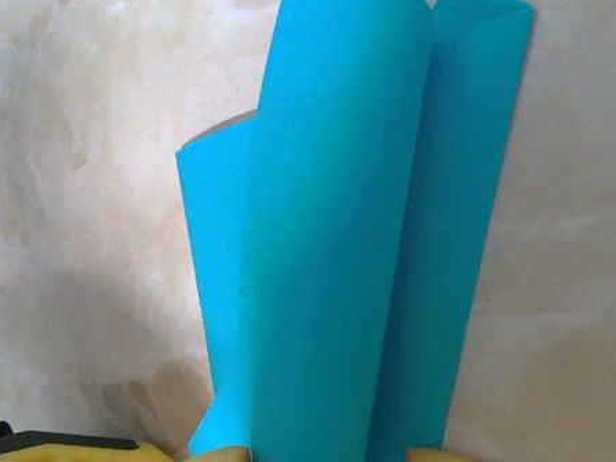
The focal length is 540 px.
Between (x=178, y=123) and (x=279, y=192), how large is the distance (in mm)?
61

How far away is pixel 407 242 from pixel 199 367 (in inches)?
2.98

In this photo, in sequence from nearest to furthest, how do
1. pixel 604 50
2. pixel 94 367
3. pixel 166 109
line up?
pixel 604 50 → pixel 166 109 → pixel 94 367

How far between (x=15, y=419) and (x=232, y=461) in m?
0.198

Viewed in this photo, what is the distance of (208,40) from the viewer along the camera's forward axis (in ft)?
0.379

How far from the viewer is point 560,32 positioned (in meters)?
0.068

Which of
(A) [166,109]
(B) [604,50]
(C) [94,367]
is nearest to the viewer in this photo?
(B) [604,50]

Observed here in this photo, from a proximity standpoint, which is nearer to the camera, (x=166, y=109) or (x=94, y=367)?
(x=166, y=109)

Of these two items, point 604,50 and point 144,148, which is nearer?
point 604,50

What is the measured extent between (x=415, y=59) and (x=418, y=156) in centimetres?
1.3

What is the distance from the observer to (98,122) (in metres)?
0.151

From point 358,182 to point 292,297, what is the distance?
18 millimetres

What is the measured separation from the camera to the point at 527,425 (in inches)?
2.98

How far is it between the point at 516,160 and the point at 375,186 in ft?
0.067

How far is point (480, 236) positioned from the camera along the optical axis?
0.247 feet

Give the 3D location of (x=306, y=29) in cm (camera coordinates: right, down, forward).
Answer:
(0.0, -2.4, 6.8)

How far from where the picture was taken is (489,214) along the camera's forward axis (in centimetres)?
7.5

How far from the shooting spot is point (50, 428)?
207mm

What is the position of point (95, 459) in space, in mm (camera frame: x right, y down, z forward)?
(-55, 59, 138)

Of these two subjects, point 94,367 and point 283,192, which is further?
point 94,367

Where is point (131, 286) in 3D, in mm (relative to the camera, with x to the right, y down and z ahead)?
(-48, 15, 149)

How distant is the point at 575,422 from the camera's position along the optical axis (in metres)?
0.071

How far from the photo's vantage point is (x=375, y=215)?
7.1 centimetres
